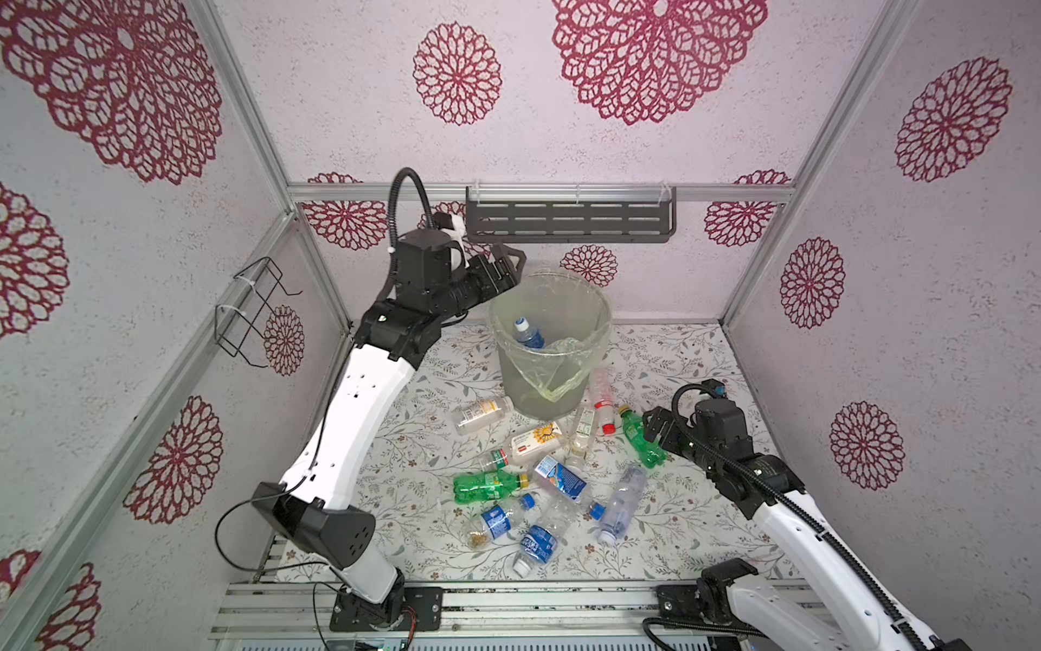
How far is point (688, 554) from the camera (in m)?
0.818
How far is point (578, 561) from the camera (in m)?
0.810
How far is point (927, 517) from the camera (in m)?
0.673
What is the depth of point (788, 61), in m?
0.771
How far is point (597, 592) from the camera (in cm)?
78.3
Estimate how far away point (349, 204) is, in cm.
98.5
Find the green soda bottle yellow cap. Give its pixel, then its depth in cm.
(495, 484), 85.3 cm
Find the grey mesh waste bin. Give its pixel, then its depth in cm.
(518, 396), 100.1 cm
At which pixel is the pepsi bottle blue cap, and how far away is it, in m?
(494, 522), 0.805 m
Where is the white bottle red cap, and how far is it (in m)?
(601, 378), 1.039 m
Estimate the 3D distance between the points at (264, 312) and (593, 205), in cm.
76.1
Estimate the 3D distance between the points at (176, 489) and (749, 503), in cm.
87.9
